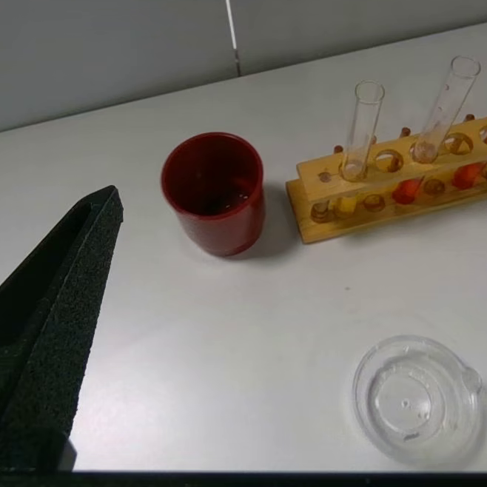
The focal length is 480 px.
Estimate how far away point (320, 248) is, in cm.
43.8
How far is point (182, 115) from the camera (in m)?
0.518
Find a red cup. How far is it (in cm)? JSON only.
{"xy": [212, 183], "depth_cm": 44.4}
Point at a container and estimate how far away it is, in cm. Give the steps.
Pixel: (416, 398)
Edges: (354, 402), (482, 402)
Span in the image = 482 − 354 = 128 px
Physical span ≈ 10.1 cm
Distance = focal length × physical span / span in the image = 480 × 10.1 / 128 = 37.9 cm
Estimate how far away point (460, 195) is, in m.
0.439
